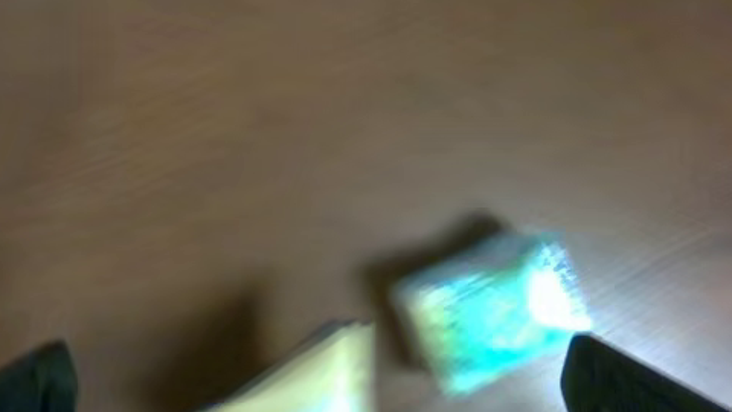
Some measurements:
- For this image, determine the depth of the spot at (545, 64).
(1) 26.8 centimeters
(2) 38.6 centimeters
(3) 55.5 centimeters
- (1) 26.8 centimeters
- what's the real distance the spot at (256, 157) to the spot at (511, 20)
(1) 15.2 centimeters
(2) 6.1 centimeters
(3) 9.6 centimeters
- (1) 15.2 centimeters
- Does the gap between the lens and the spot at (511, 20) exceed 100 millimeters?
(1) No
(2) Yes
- (2) Yes
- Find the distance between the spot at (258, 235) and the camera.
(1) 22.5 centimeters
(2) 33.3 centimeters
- (1) 22.5 centimeters
